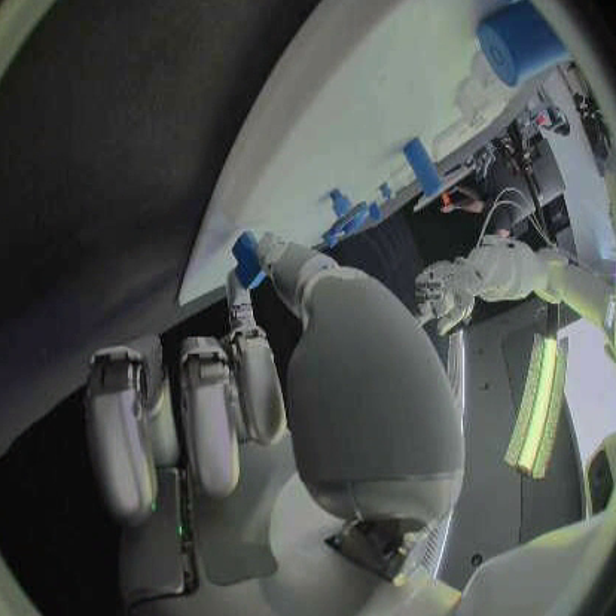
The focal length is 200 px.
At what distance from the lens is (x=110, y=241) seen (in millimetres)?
63

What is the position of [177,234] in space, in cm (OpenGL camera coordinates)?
(-7.4, 3.5, -9.8)

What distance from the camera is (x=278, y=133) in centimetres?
6.3

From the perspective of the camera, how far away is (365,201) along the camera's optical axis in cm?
27.5

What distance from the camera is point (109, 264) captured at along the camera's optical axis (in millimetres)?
71

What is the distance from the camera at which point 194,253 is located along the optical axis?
119 mm

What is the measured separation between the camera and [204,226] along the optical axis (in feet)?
0.34

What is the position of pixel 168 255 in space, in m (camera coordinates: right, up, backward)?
(-0.087, 0.028, -0.107)

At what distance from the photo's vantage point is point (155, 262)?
0.336 feet

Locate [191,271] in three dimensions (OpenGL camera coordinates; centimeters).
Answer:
(-8.6, 2.3, -13.3)

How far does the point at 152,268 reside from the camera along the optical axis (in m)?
0.10

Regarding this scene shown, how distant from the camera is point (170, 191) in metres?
0.07
